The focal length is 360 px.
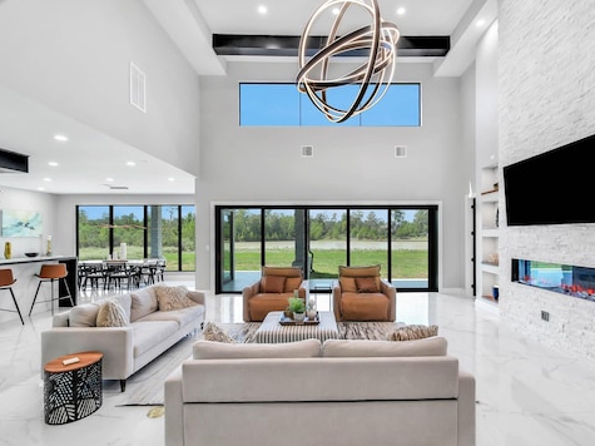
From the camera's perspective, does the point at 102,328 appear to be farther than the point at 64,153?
No

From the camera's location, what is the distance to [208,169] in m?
9.01

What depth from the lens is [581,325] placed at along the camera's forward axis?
3.84m

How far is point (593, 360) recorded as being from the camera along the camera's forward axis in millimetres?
3627

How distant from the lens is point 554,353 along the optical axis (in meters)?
4.11

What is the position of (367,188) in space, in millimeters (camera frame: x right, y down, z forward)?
(1777, -844, 8764)

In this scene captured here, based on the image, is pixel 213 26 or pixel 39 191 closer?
pixel 213 26

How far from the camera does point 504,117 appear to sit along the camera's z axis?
5.57 meters

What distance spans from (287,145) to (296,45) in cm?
219

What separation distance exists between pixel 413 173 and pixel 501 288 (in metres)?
3.92

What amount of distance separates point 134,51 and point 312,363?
5.66 meters

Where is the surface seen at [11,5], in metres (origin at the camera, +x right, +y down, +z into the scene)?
(-2.61, -1.99, 3.63)

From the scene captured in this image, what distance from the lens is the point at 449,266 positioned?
8.47m

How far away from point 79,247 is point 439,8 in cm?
1264

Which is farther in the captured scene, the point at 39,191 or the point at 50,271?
the point at 39,191

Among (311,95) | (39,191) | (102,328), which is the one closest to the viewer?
(102,328)

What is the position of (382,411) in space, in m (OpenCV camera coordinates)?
(0.55, 1.20, 2.16)

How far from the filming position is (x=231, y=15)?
747cm

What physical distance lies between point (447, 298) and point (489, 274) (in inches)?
48.1

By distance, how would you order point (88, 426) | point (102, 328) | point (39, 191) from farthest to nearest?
point (39, 191)
point (102, 328)
point (88, 426)

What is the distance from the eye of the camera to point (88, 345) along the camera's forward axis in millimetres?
3475

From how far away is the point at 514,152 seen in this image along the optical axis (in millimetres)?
5278

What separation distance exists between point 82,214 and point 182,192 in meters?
3.83
